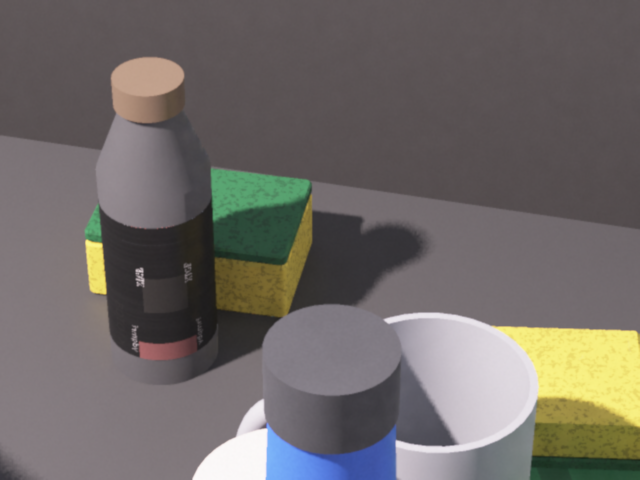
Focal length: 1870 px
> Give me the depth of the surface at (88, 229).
0.871m
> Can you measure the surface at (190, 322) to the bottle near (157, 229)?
0.056m
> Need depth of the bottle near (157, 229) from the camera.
0.788m
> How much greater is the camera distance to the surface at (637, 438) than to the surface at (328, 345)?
0.383m
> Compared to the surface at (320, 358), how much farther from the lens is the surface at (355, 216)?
0.544m
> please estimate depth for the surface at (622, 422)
0.782m
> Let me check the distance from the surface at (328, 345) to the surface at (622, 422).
0.403m
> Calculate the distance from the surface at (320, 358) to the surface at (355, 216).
0.546m
